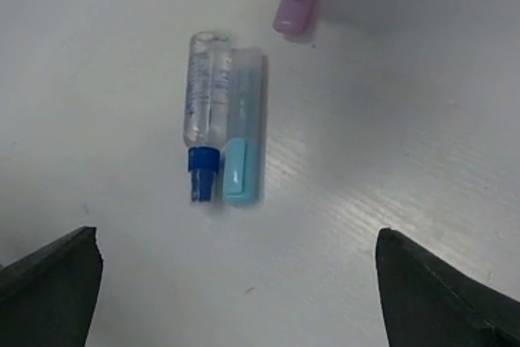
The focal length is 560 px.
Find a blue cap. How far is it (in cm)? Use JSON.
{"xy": [203, 159], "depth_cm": 39.1}
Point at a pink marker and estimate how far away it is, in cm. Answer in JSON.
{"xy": [295, 13], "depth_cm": 40.2}
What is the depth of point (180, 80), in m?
0.450
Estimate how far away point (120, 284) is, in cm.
41.9
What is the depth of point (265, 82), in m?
0.415
